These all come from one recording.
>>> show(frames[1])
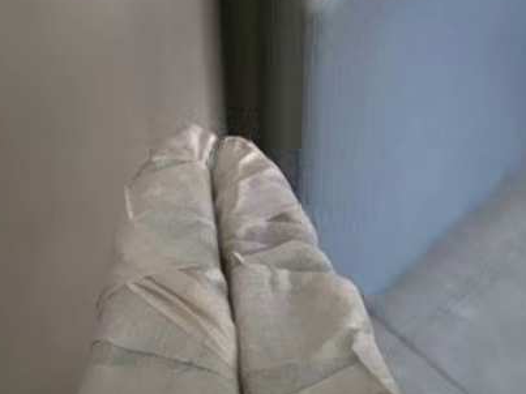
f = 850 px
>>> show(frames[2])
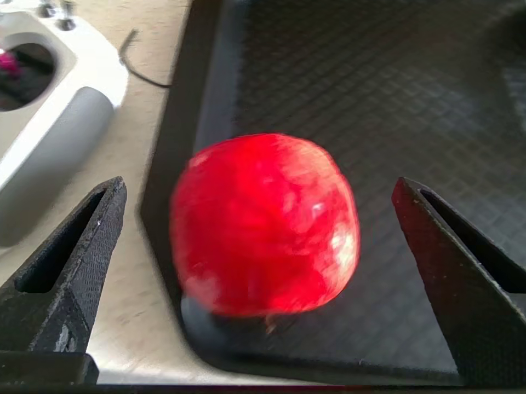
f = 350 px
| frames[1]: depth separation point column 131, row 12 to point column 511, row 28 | 330 mm |
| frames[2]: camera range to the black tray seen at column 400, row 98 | 241 mm |
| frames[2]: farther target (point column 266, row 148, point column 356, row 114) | point column 356, row 114 |
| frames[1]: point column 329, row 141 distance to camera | 826 mm |
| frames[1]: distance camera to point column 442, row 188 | 1124 mm |
